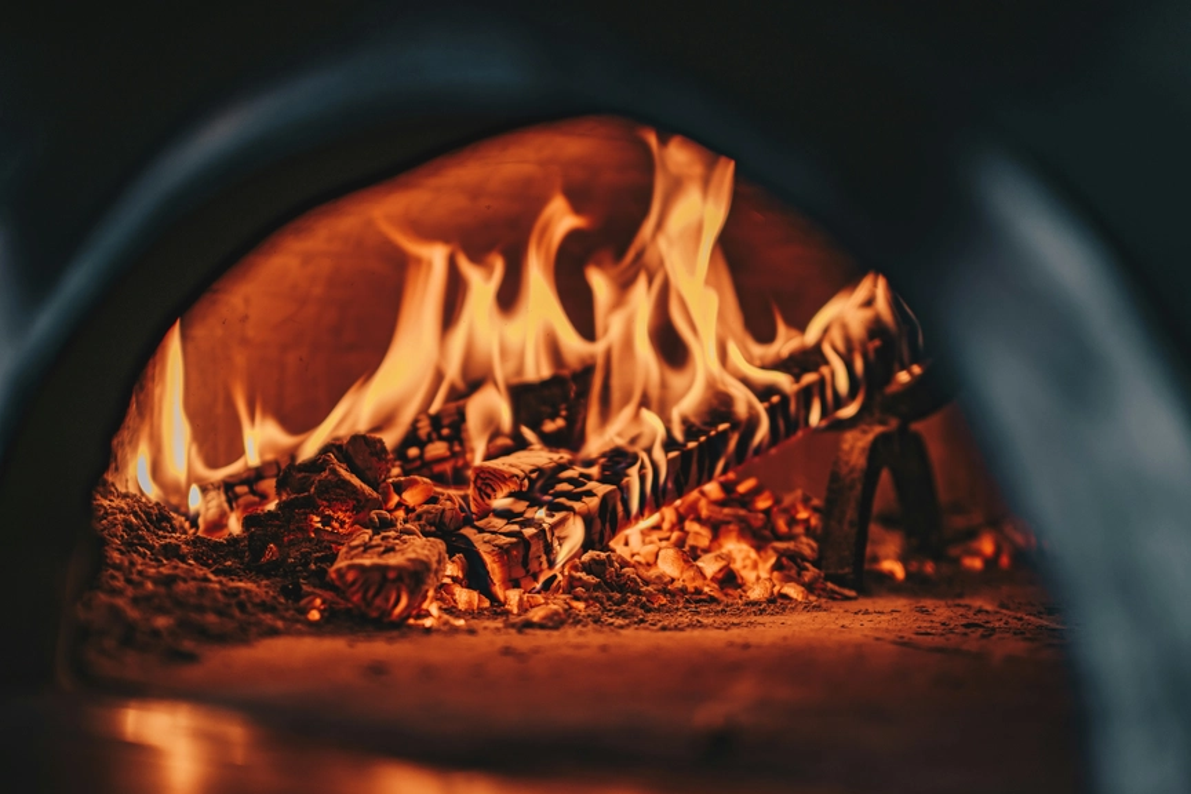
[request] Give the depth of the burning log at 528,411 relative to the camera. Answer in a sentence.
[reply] The distance between the lens and the burning log at 528,411 is 1.36 m.
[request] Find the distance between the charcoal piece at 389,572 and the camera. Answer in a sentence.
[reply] The scene depth at the charcoal piece at 389,572 is 1.13 m.
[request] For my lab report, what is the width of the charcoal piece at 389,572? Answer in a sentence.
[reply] From the image, the width of the charcoal piece at 389,572 is estimated at 0.08 m.
